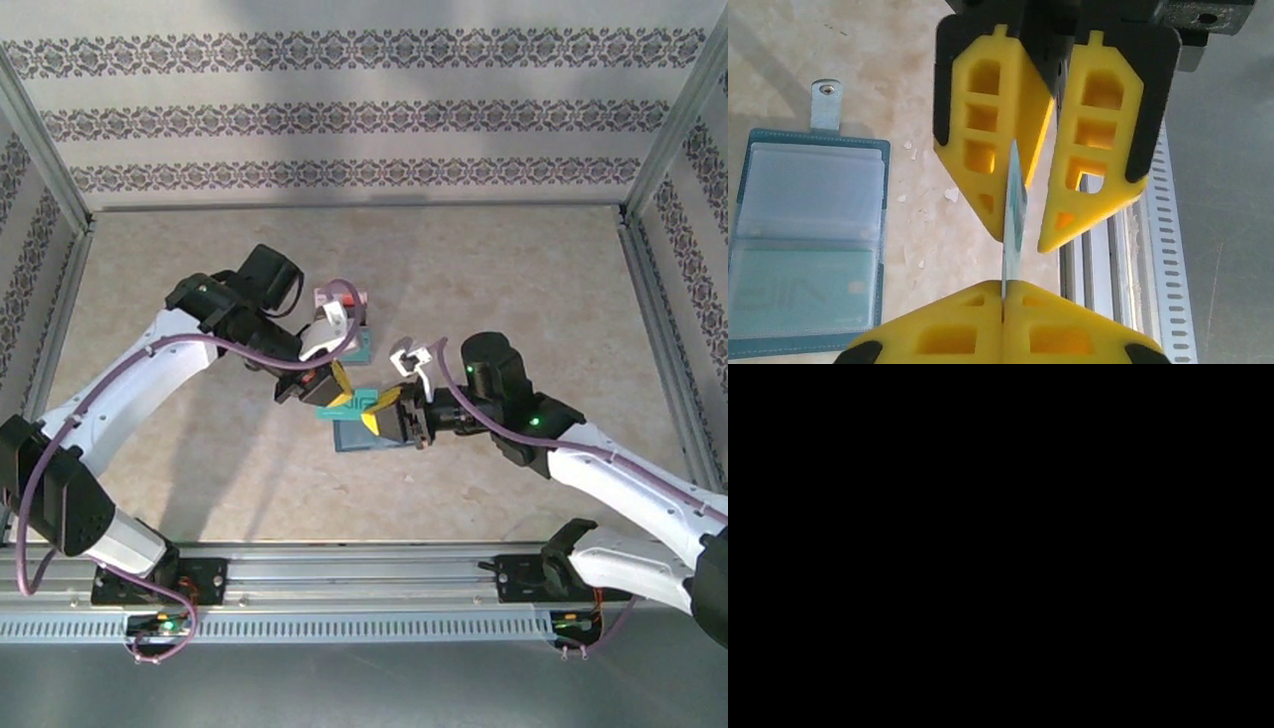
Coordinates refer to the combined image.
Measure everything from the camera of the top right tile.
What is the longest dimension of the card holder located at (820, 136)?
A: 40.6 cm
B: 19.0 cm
B
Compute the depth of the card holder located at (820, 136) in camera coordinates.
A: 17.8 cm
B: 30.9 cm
B
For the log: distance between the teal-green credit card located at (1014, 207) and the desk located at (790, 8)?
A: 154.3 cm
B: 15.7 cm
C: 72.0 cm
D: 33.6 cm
D
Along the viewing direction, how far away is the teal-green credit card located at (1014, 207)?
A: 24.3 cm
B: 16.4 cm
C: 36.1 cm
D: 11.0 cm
D
